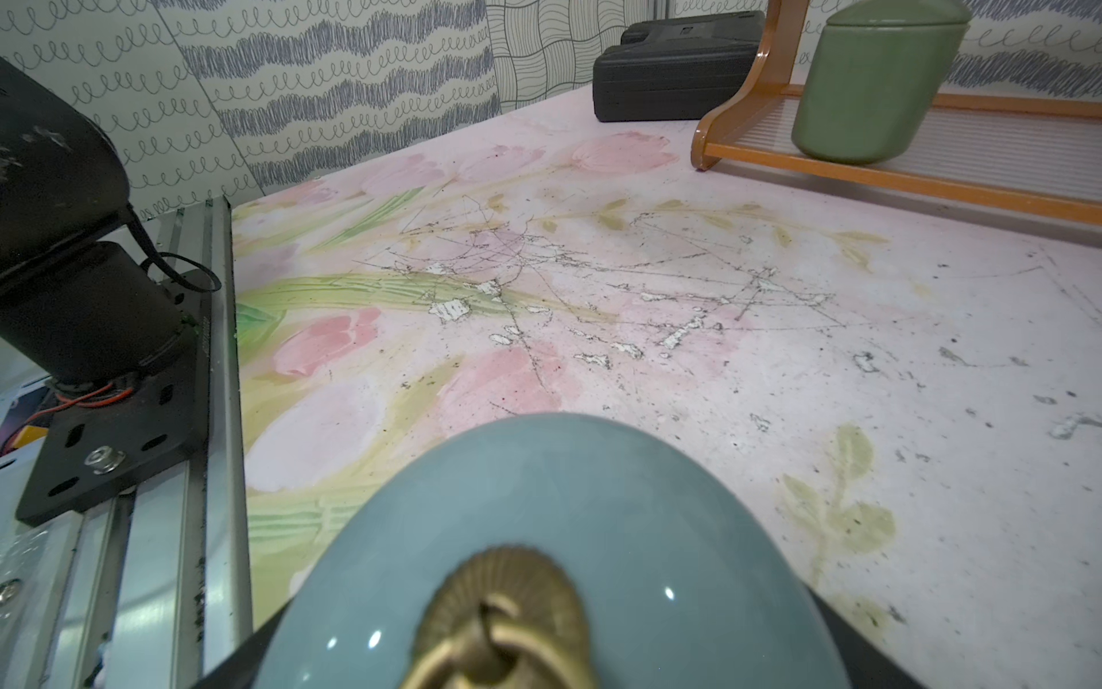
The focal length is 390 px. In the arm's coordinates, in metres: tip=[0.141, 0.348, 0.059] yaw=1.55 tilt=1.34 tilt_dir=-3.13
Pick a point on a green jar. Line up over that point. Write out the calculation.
Green jar: pixel (889, 44)
Where the gripper would land: (564, 624)
Gap right in the picture ≈ 0.209 m
Gap up in the picture ≈ 0.240 m
Picture right, in the arm's axes = (cos(yaw), sin(yaw)) = (cos(1.55), sin(1.55)) = (0.021, 1.000)
Picture up, in the arm's axes = (-sin(yaw), cos(yaw)) = (-1.000, 0.021)
Move = gap right · picture right + gap up · picture up = 0.209 · (0.021, 1.000) + 0.240 · (-1.000, 0.021) = (-0.236, 0.214) m
New position = tip + move = (0.141, 0.348) + (-0.236, 0.214) = (-0.095, 0.562) m
Distance to move = √((-0.236)² + 0.214²) = 0.319 m
Lined up to begin with (within 0.02 m)? 0.319 ≥ 0.02, so no
